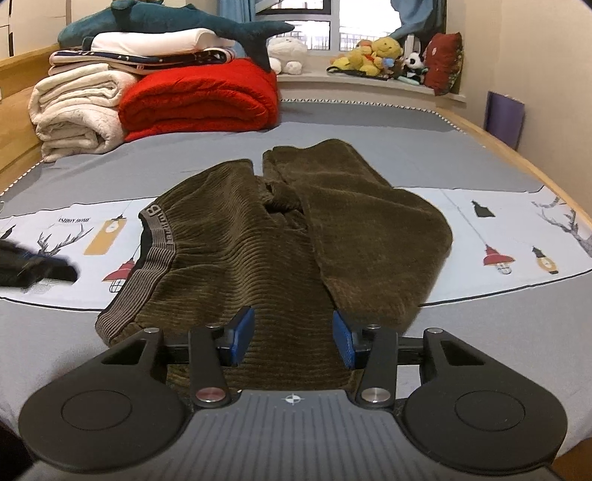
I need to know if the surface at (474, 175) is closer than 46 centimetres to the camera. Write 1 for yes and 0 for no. 0
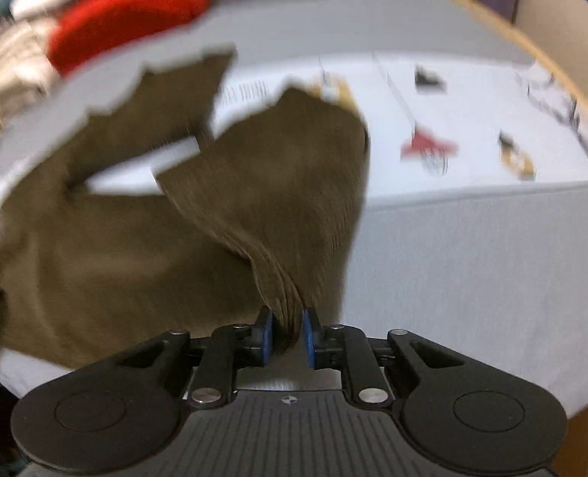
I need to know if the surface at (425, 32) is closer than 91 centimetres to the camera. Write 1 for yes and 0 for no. 1
